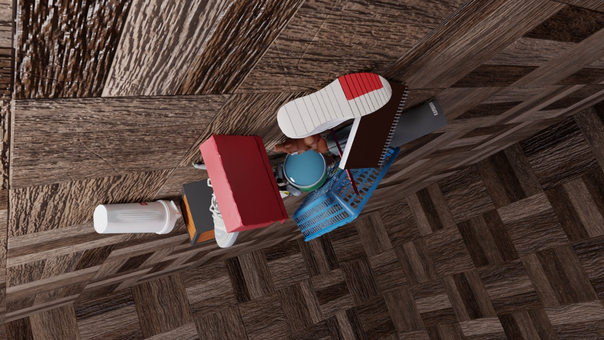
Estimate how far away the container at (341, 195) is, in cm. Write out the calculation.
Opposite edges: (301, 231), (400, 149)
Actual size across the line of sight ≈ 37.0 cm
Apparent size = √((400 − 301)² + (231 − 149)²) = 129 px
Focal length ≈ 430 px
Depth = focal length × actual size / apparent size = 430 × 37.0 / 129 = 123.3 cm
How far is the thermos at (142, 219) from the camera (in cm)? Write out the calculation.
Opposite edges: (93, 216), (181, 216)
Actual size across the line of sight ≈ 23.5 cm
Apparent size = 181 − 93 = 88 px
Depth = focal length × actual size / apparent size = 430 × 23.5 / 88 = 114.8 cm
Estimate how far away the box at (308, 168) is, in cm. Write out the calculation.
Opposite edges: (276, 173), (334, 163)
Actual size across the line of sight ≈ 17.5 cm
Apparent size = √((334 − 276)² + (173 − 163)²) = 59 px
Depth = focal length × actual size / apparent size = 430 × 17.5 / 59 = 127.5 cm
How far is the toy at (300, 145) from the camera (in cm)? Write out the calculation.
Opposite edges: (274, 145), (326, 144)
Actual size across the line of sight ≈ 13.3 cm
Apparent size = √((326 − 274)² + (145 − 144)²) = 52 px
Depth = focal length × actual size / apparent size = 430 × 13.3 / 52 = 110.0 cm
